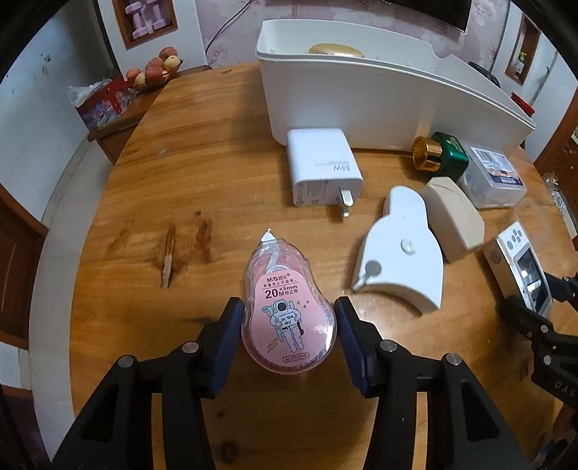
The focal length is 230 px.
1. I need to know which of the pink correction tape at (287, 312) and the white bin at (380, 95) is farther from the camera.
the white bin
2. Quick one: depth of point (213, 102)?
236mm
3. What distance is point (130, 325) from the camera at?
114mm
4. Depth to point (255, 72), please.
283mm
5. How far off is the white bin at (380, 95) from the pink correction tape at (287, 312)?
150mm
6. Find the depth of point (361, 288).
116mm
